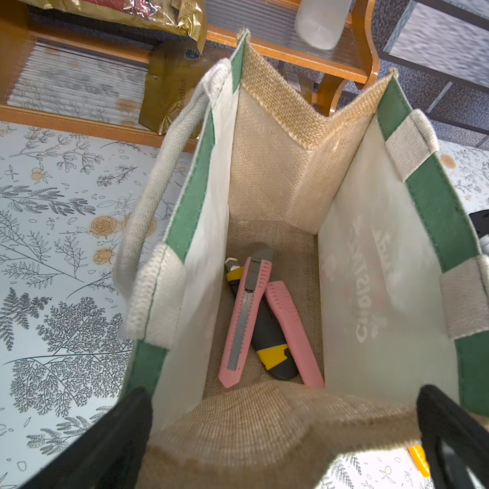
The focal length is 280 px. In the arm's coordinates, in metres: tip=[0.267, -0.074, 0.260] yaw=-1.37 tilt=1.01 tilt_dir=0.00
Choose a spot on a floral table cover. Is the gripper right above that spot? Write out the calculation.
Floral table cover: at (6, 353)
Going straight down, the gripper lands at: (215, 403)
Offset right in the image ≈ -0.206 m
Offset up in the image ≈ 0.040 m
Image right, in the arm's axes = (cos(yaw), sin(yaw)) = (cos(-1.37), sin(-1.37)) = (0.199, -0.980)
Image up, in the arm's axes = (-sin(yaw), cos(yaw)) = (0.980, 0.199)
Move = offset right · image right + offset up · image up = -0.206 · (0.199, -0.980) + 0.040 · (0.980, 0.199) = (-0.002, 0.210) m
Goal = tip + move = (0.267, -0.074) + (-0.002, 0.210) = (0.265, 0.136) m
Length of the move = √((-0.002)² + 0.210²) = 0.210 m
Lined up (within 0.02 m)? 0.210 ≥ 0.02, so no
